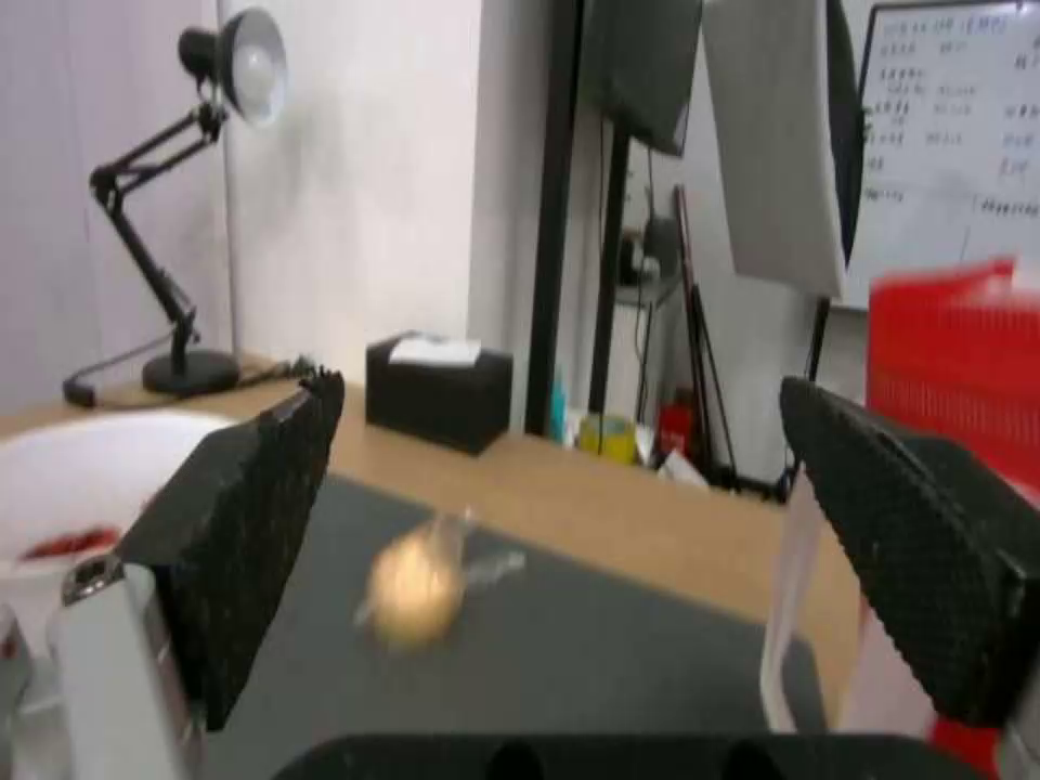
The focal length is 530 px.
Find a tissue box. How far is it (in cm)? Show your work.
Location: (453, 407)
Edges: (366, 377), (509, 408)
Span in the image = sqrt((509 - 366)^2 + (408 - 377)^2) = 146 px
Physical span ≈ 22.6 cm
Depth = focal length * physical span / span in the image = 530 * 22.6 / 146 = 82.0 cm
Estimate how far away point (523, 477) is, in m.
0.749
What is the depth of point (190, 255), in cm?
106.7
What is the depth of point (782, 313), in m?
2.895
